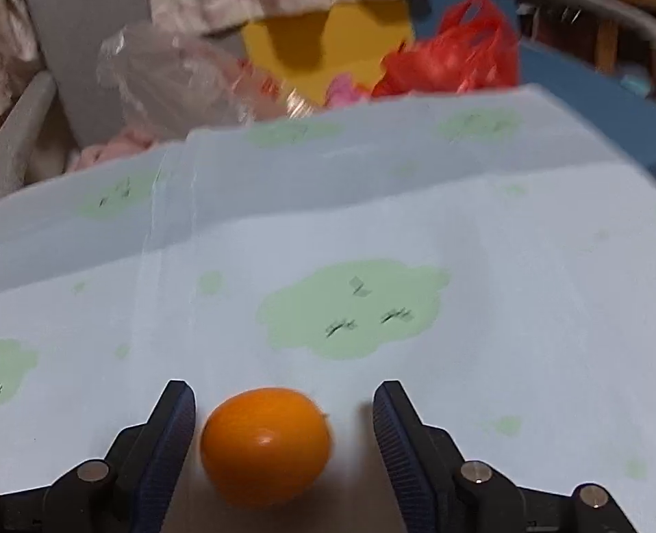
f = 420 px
point (x=238, y=360) range from camera (millimetres) ... 153
point (x=177, y=345) z distance from camera (millimetres) ... 160
closest between point (x=235, y=427) and point (x=333, y=24) ... point (x=235, y=427)
depth margin point (x=601, y=115) over point (x=125, y=74) (millimetres) ... 386
depth of point (x=295, y=155) (millimetres) ... 243
real distance point (x=235, y=427) to point (x=601, y=115) (millimetres) ... 969
